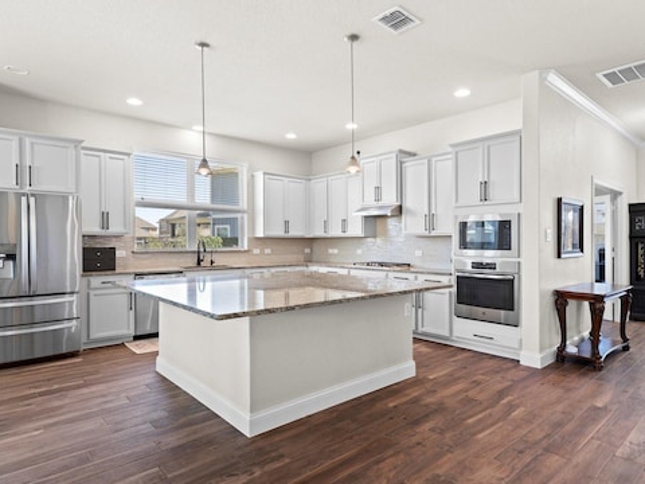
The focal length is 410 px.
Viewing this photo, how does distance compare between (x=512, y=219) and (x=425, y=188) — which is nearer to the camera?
(x=512, y=219)

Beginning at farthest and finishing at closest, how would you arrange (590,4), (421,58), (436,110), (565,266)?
(436,110), (565,266), (421,58), (590,4)

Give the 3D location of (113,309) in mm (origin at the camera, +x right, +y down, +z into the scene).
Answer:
(-2544, 827, 5057)

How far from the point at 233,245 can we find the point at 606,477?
563 centimetres

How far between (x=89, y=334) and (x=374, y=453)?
391cm

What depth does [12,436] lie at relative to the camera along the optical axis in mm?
2698

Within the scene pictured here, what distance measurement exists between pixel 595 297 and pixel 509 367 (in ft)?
3.48

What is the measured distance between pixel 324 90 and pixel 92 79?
244 centimetres

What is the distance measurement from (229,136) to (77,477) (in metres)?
5.32

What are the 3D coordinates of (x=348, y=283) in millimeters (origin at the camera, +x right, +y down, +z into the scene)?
(228, 353, 3537)

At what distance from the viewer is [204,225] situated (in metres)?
6.47

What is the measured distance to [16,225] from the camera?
4275 millimetres

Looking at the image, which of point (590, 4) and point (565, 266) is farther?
point (565, 266)

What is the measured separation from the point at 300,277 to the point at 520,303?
2289 millimetres

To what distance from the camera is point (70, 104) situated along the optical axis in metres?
5.13

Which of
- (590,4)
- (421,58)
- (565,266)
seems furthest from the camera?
(565,266)

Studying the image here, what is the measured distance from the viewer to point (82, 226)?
16.8ft

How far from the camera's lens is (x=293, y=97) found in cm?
486

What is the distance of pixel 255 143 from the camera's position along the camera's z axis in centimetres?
704

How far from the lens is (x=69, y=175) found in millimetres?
4621

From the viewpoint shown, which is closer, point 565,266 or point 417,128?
point 565,266

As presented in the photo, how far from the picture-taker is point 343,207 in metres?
6.75

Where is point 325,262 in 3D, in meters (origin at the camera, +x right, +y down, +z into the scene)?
(0.06, 0.37, 7.22)
